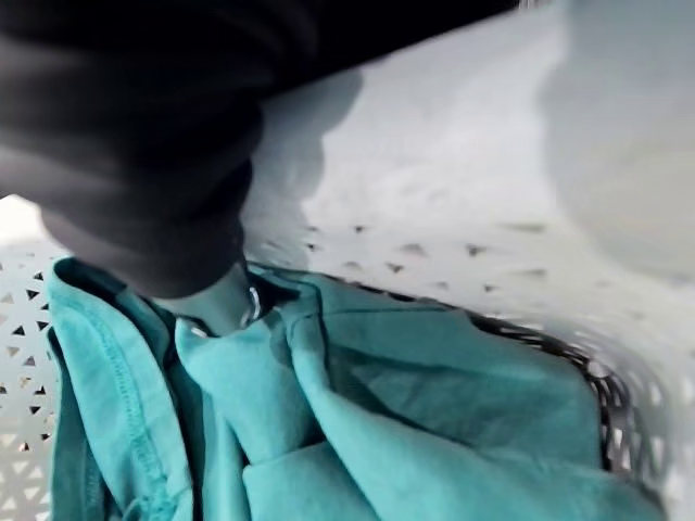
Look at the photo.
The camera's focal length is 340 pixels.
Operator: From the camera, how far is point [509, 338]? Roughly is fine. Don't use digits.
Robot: Ten centimetres
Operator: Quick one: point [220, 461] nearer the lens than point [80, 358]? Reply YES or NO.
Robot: YES
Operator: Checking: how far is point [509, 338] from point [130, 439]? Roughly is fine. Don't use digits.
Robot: Fourteen centimetres
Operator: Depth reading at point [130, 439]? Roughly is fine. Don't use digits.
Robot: Thirteen centimetres
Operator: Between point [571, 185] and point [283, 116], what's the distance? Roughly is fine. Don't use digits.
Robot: Four centimetres
